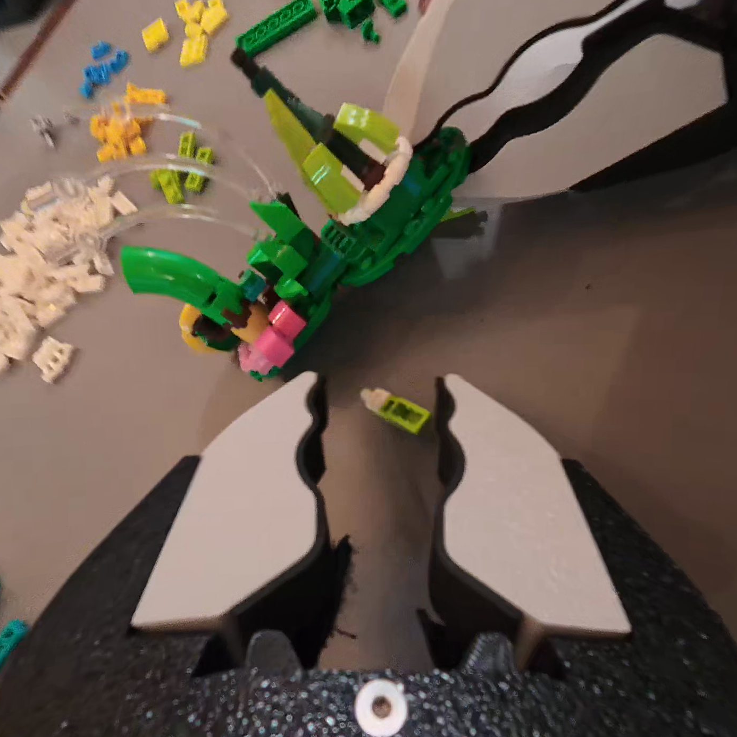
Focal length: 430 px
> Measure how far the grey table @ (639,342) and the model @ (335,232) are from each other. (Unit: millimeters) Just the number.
106
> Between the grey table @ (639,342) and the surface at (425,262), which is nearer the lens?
grey table @ (639,342)
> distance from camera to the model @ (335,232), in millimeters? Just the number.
143
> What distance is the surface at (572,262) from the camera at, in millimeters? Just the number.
159
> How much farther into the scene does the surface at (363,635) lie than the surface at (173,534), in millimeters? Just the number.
64
